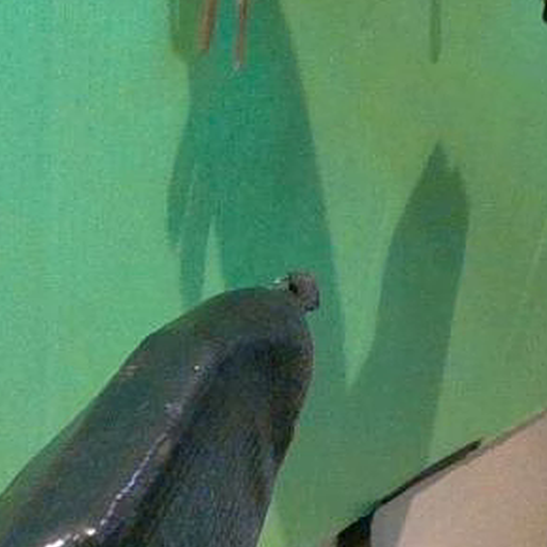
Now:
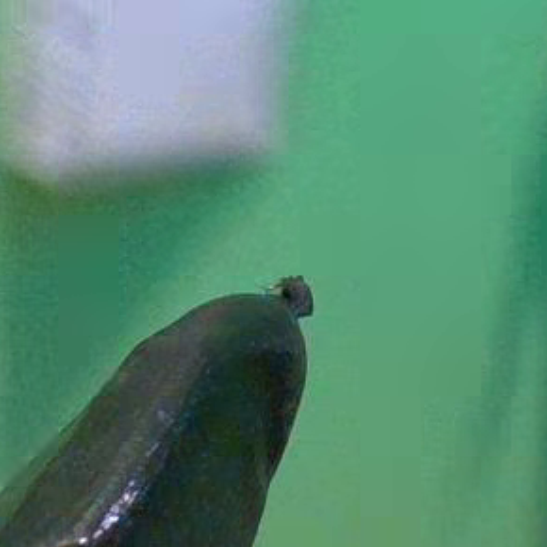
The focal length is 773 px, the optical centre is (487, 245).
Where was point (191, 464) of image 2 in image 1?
on the gripper
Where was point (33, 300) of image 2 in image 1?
out of view
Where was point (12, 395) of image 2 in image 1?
out of view
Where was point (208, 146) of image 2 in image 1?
out of view
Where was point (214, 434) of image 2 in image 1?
on the gripper
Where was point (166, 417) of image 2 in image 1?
on the gripper
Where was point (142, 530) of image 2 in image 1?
on the gripper
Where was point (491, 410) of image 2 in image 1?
hidden
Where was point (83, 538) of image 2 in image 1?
on the gripper
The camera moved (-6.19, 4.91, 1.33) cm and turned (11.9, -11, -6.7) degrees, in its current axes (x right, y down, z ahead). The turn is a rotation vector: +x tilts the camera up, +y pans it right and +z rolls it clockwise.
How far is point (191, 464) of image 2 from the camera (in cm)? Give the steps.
Same point in image 1: it moves with the camera, so can't triangulate
Estimated depth ≈ 6.8 cm
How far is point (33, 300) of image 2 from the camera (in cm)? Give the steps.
Same point in image 1: out of view, so can't triangulate
Estimated depth ≈ 14.5 cm
